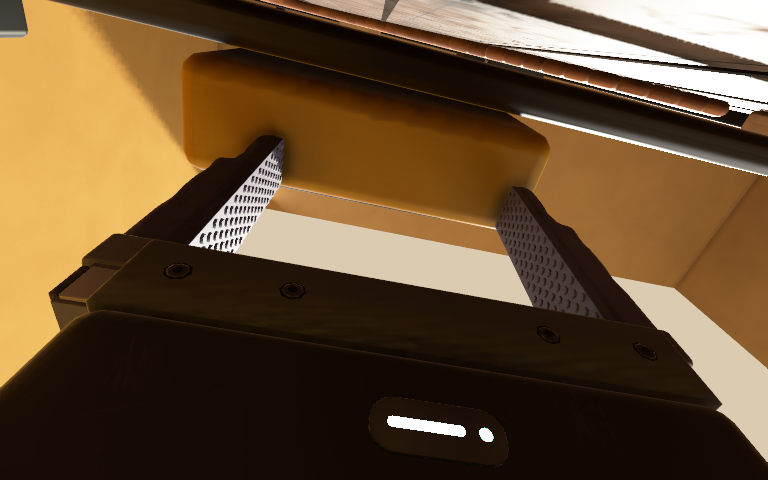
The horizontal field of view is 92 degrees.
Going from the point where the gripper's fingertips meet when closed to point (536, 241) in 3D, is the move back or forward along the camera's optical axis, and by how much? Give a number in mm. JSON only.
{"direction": "back", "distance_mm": 38}

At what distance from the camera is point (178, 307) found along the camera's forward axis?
0.060m

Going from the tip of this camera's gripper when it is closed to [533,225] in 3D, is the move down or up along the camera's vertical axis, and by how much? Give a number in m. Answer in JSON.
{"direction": "down", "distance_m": 0.021}

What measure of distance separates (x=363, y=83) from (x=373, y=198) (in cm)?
6.2

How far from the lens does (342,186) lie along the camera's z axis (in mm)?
187

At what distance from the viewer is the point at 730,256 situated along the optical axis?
3400 millimetres

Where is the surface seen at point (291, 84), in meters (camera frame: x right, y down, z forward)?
(-0.041, -0.069, 0.166)

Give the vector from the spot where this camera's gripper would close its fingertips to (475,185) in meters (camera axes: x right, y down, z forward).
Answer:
(0.040, 0.000, 0.004)

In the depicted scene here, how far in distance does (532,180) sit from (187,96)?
16.8cm

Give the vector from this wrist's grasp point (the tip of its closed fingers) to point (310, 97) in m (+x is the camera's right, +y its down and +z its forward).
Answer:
(-0.039, -0.037, -0.017)

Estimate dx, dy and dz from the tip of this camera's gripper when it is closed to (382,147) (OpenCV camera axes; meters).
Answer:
(-0.006, -0.017, -0.006)

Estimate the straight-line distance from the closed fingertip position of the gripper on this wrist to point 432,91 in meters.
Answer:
0.063

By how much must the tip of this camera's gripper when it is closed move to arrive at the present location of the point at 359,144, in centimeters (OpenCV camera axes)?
(-1.7, -1.8, -0.7)

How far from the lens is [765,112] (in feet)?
1.679

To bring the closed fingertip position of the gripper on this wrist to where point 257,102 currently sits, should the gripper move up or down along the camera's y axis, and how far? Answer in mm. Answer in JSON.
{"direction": "up", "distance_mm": 35}

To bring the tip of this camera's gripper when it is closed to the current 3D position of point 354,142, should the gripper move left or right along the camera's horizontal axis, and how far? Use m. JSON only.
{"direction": "left", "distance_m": 0.020}

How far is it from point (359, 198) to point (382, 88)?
6.0cm

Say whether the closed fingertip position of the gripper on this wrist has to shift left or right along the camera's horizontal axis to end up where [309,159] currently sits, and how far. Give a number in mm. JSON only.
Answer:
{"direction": "left", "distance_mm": 42}

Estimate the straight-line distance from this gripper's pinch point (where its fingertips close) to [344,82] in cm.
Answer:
5.6

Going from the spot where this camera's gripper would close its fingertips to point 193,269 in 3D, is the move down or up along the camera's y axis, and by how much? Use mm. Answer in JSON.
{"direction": "down", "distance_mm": 33}
